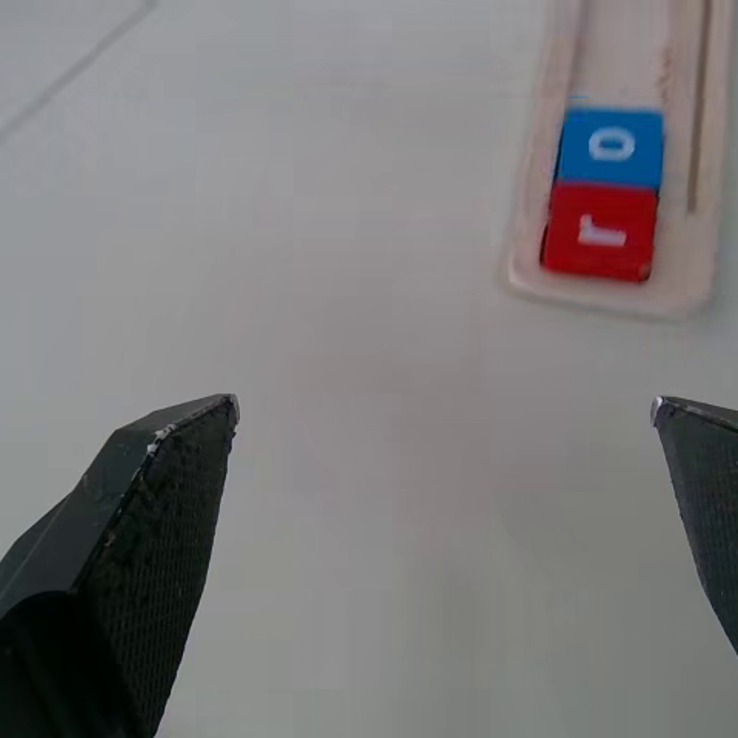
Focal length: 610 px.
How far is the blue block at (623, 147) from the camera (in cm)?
18.7
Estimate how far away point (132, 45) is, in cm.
24.6
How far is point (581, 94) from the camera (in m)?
0.21
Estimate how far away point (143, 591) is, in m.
0.07
